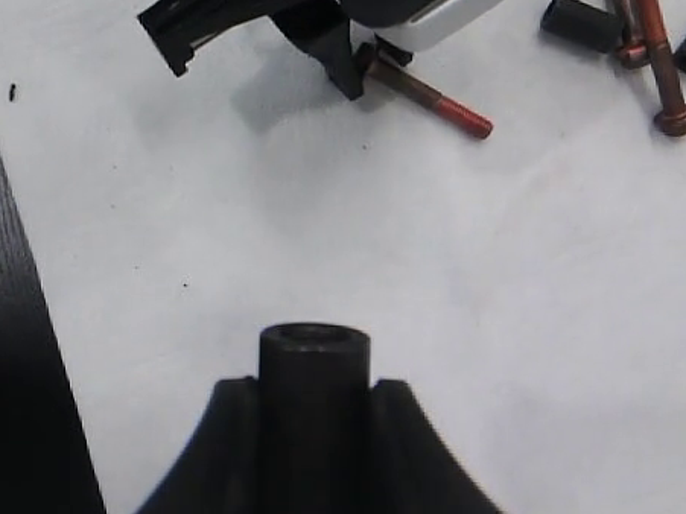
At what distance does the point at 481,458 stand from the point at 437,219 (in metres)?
0.11

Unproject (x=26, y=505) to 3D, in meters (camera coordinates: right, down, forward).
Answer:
(-0.141, 0.110, 0.338)

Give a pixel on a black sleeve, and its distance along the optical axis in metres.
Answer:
[315, 443], 0.106 metres

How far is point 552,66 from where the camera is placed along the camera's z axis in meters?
0.37

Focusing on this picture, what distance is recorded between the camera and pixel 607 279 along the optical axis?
0.37 m

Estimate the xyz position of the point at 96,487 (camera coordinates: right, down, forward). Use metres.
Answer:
(-0.111, 0.103, 0.342)

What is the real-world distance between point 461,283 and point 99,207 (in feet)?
0.57

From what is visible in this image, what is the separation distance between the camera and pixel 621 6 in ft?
1.18

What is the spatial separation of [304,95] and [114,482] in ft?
0.66

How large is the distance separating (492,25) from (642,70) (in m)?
0.08

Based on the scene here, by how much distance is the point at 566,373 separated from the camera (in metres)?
0.36

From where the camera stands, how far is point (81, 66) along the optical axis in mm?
345

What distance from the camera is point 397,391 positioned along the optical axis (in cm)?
11.0

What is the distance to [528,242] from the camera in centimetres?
36.4

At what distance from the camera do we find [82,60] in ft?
1.13
